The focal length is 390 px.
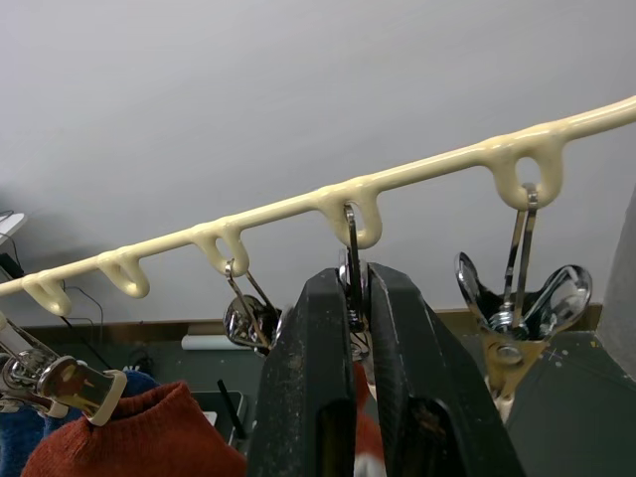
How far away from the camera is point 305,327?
0.236 feet

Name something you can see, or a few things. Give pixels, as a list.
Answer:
- free metal clip [517, 299]

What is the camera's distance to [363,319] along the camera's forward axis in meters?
0.097

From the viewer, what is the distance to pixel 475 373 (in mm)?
66

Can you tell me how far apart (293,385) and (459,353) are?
0.030m

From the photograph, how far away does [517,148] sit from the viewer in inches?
3.86

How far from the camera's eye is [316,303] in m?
0.079

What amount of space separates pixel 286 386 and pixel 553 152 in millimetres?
86

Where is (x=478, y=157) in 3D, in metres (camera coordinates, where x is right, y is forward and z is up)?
(0.042, 0.101, 0.020)

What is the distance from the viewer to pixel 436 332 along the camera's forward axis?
7.2 cm

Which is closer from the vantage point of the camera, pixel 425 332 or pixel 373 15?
pixel 425 332

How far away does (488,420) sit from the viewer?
0.199 ft

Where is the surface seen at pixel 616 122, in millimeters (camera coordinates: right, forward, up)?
(71, 92, 27)

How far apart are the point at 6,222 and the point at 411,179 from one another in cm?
109.1

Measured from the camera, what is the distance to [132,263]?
13.8 cm

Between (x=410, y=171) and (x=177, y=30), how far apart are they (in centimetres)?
79.8

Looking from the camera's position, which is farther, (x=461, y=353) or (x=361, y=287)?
(x=361, y=287)
